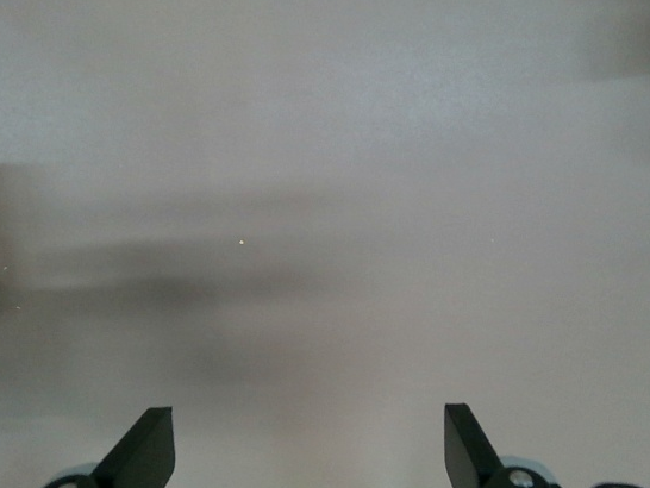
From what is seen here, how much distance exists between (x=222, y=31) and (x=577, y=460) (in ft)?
2.425

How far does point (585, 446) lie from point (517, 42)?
550 mm

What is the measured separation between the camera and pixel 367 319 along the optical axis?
1.991 feet

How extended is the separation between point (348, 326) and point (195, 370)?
0.221 meters

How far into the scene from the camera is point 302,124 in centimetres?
55.3

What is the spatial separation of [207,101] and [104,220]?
0.671 feet

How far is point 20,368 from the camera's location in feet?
2.150

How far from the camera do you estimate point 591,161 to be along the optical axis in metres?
0.541

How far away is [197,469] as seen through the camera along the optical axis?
0.679 m

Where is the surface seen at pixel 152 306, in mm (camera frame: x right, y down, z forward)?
(-229, 84, 621)

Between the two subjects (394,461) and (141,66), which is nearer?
(141,66)

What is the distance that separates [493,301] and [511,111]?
0.781 feet

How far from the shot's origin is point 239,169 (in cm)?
57.0

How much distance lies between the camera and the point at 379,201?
1.867ft

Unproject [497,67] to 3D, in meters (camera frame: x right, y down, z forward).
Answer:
(0.199, -0.204, 0.523)

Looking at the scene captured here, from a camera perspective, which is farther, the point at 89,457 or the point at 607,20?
the point at 89,457

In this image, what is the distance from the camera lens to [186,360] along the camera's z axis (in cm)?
63.7

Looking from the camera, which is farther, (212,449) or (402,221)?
(212,449)

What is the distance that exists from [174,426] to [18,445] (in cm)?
24.1

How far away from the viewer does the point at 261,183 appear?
22.55 inches

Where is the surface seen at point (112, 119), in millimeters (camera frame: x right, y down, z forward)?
(-258, -151, 565)
